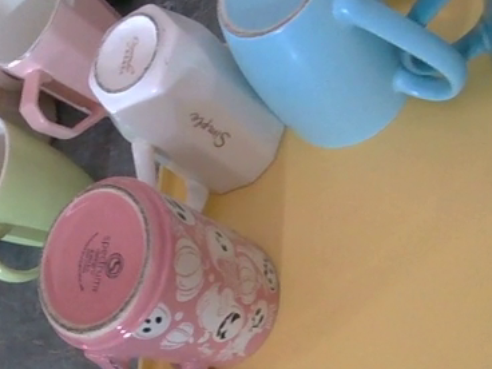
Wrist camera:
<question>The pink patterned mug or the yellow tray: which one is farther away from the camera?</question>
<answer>yellow tray</answer>
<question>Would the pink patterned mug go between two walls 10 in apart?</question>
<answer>Yep.</answer>
